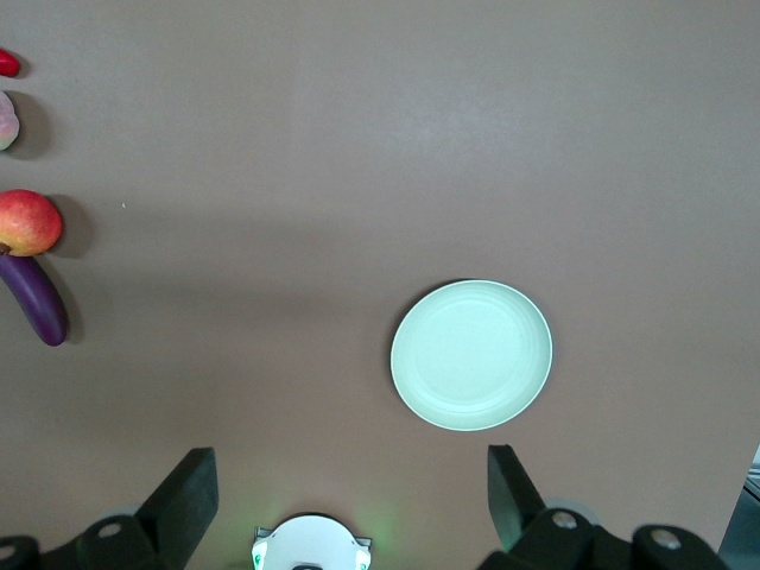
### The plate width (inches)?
8.8 inches

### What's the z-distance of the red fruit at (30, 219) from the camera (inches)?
Estimated at 21.1 inches.

